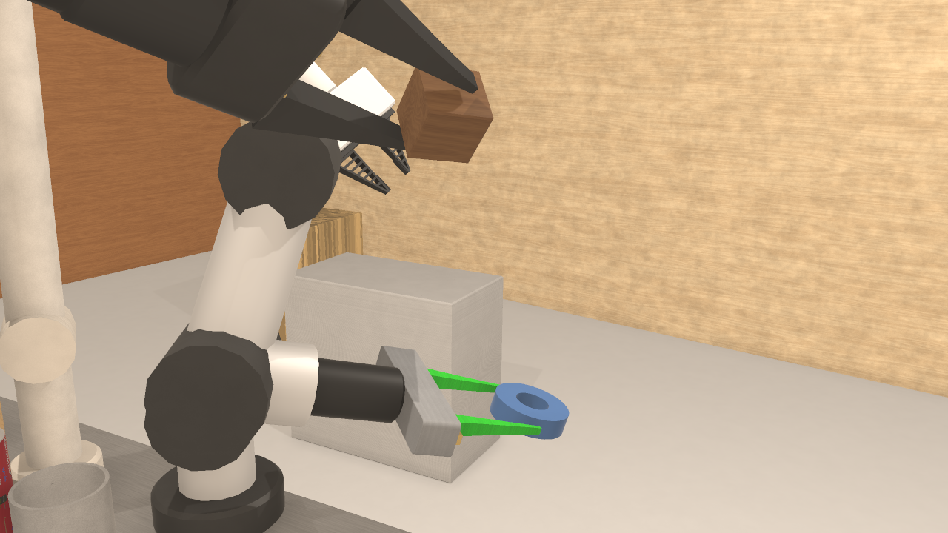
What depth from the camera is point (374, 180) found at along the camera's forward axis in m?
0.84

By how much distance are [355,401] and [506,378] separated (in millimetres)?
2478

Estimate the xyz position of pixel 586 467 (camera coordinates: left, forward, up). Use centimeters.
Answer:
(-34.5, 245.0, -61.4)

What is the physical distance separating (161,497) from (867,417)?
2689mm

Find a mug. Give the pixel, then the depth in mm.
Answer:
(62, 491), 653 mm

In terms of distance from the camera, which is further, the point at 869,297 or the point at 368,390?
the point at 869,297

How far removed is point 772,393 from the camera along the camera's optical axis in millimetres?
2996

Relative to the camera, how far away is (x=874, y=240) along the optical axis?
301.3 centimetres

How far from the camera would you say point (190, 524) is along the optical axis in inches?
26.88

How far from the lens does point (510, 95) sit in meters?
3.81

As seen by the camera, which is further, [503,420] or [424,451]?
[503,420]

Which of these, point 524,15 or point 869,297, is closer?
point 869,297

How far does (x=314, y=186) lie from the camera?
627 mm

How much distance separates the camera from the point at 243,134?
0.61 meters

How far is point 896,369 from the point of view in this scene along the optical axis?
10.044 feet

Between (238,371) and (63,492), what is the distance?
20.6 centimetres

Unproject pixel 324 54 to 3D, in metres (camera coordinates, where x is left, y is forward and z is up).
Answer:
(0.831, 4.468, 1.181)

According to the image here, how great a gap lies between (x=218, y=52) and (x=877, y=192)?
305.0 cm

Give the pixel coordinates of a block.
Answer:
(442, 118)
